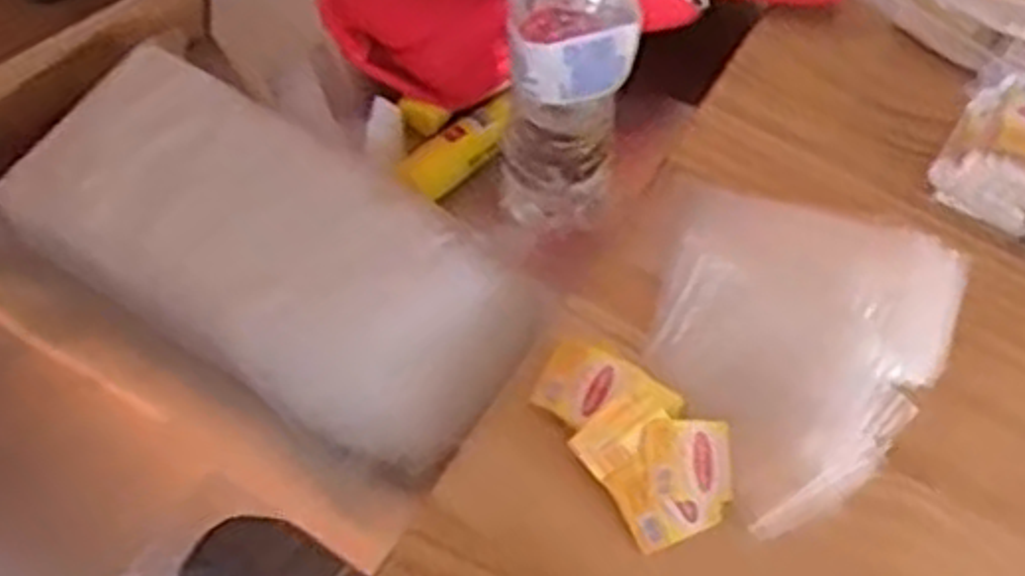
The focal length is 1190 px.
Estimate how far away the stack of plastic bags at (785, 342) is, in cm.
59.4
